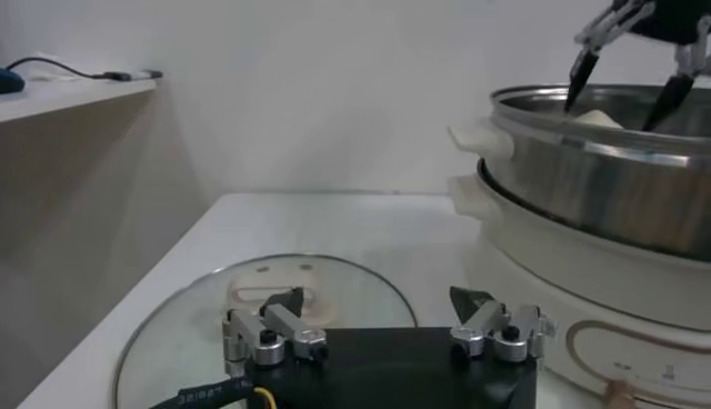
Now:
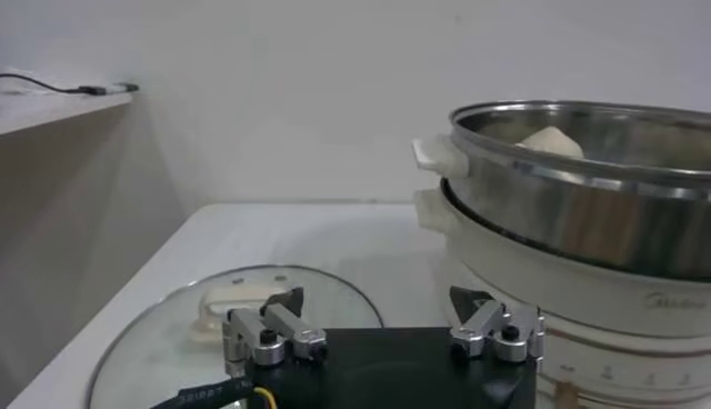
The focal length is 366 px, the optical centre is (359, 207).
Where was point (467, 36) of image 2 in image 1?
[499, 18]
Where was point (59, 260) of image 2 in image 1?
[84, 247]
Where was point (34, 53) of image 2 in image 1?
[62, 40]
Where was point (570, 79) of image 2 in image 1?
[608, 63]
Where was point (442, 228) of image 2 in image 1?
[481, 214]
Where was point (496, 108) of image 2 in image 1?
[538, 91]
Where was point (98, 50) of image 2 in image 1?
[123, 36]
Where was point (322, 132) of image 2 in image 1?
[347, 120]
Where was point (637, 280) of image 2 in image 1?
[709, 269]
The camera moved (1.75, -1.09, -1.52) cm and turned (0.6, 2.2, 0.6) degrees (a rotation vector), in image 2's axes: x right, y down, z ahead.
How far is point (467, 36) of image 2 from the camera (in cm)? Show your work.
Match in image 1: (499, 18)
Lens distortion: small
Without the rotation = (499, 18) rotated by (-0.6, -2.2, -0.6) degrees = (481, 24)
Shift in x = 481 - 467 = 14 px
Pixels from centre = 481 - 359 = 122 px
Depth = (focal length · move right - pixels from centre · move ahead) / shift = (366 · 1.75 - 122 · (-1.52)) / 14 = (640.5 - (-185.44)) / 14 = 825.94 / 14 = 59.0 cm
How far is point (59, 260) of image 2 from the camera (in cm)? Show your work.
Match in image 1: (84, 247)
Lens distortion: small
Without the rotation = (84, 247) rotated by (-0.6, -2.2, -0.6) degrees = (61, 255)
Shift in y = 255 - 260 = -5 px, too small to triangulate
Depth ≈ 73.8 cm
